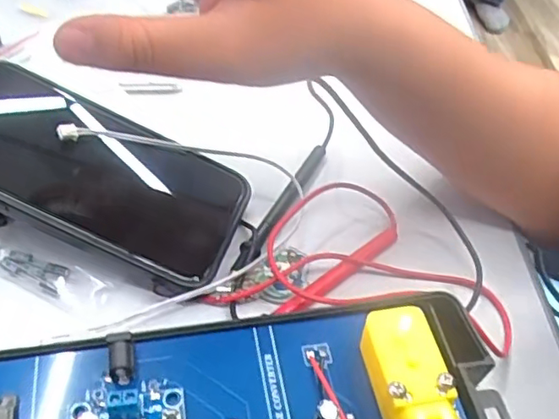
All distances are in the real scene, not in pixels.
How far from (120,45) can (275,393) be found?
0.441 ft

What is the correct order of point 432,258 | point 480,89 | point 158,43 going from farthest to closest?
point 432,258 > point 480,89 > point 158,43

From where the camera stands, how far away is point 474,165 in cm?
29.0

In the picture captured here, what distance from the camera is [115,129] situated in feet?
0.973

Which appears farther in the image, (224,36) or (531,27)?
(531,27)

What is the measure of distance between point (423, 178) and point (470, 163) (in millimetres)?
42

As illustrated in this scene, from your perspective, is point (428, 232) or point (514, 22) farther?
point (514, 22)

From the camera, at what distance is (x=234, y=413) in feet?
0.680

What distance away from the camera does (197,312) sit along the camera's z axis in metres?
0.271

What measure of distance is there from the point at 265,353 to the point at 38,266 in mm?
129

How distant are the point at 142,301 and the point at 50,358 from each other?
0.064 metres

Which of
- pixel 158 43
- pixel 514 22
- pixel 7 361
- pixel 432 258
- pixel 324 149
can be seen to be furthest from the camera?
pixel 514 22

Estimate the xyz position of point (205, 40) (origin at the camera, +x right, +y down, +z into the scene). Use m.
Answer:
(-0.025, -0.056, 0.194)

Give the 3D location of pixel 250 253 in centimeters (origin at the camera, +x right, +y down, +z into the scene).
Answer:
(-1.4, 2.2, 28.9)

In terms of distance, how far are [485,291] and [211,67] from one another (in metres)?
0.181

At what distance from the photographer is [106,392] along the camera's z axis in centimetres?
20.8

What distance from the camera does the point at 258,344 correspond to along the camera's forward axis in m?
0.226

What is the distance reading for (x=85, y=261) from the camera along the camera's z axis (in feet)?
0.934

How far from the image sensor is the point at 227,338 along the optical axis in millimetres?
227

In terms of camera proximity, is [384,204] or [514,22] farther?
[514,22]

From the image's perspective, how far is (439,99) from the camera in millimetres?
259

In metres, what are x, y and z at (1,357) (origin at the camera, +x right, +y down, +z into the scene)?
(-0.102, 0.055, 0.214)

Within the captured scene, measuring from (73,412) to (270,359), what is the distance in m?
0.072
